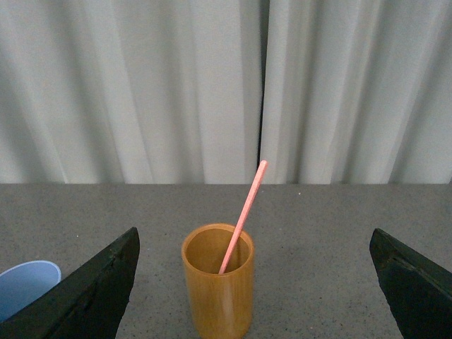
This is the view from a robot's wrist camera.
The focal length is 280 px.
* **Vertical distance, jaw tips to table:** 28.0 cm
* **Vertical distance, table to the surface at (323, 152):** 8.5 cm
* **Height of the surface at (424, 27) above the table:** 33.0 cm
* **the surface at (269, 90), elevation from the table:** 22.1 cm
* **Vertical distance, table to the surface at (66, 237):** 0.0 cm
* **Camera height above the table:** 34.8 cm
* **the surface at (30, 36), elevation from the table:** 32.5 cm
